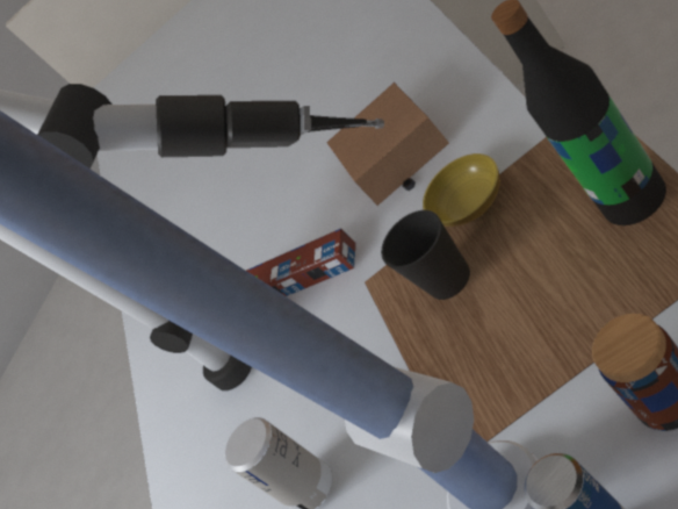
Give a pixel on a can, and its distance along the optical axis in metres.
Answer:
(576, 500), 0.785 metres

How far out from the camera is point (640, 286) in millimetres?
1030

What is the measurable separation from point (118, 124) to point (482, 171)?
1.877 ft

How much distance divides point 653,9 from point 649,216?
1505mm

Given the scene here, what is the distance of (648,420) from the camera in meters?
0.91

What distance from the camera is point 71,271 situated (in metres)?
1.20

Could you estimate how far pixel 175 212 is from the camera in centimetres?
173.7

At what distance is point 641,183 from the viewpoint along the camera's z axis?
1.05 m

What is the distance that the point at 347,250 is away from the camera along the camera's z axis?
1.34 metres

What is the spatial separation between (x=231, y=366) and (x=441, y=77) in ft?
1.77

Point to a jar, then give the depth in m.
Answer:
(648, 372), 0.850 m

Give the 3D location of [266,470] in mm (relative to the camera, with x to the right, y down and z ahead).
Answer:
(-79, 235, 1063)

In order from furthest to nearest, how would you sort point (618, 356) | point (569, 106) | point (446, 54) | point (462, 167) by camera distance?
point (446, 54) → point (462, 167) → point (569, 106) → point (618, 356)

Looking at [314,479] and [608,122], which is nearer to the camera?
[608,122]

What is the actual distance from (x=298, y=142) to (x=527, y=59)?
2.341 ft

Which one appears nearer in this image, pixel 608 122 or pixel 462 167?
pixel 608 122

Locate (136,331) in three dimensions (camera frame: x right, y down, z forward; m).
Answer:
(-0.329, 0.125, 1.585)

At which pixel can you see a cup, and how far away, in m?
[437, 265], 1.142 m

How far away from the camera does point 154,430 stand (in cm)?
140.0

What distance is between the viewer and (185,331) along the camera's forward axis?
1.27m
